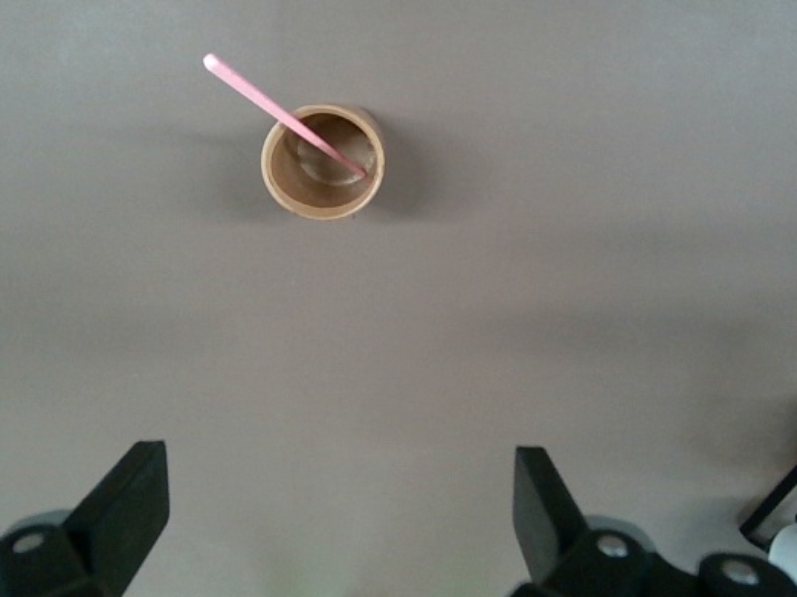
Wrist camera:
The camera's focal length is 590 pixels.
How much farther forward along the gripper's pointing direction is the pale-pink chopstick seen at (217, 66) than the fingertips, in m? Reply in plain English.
To be level with the pale-pink chopstick seen at (217, 66), the gripper must still advance 0.163 m.
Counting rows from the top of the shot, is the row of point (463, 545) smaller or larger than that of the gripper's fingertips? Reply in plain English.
The row number is larger for point (463, 545).
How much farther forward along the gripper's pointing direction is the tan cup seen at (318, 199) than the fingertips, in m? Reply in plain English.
To be level with the tan cup seen at (318, 199), the gripper must still advance 0.299 m.
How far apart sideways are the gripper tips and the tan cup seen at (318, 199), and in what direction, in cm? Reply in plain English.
Seen from the wrist camera, the tan cup seen at (318, 199) is offset from the fingertips by 3.8 cm left.
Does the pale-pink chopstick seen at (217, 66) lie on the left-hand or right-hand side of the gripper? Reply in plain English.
Relative to the gripper, the pale-pink chopstick seen at (217, 66) is on the left.
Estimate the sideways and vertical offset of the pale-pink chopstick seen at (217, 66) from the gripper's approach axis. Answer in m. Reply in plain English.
In the gripper frame, pointing the fingers straight at the pale-pink chopstick seen at (217, 66) calls for a shift of 0.076 m left and 0.135 m up.
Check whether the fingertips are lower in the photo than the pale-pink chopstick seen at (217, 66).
Yes.
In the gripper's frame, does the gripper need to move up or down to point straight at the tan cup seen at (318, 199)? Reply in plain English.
In the gripper's own frame, the vertical direction toward the tan cup seen at (318, 199) is up.
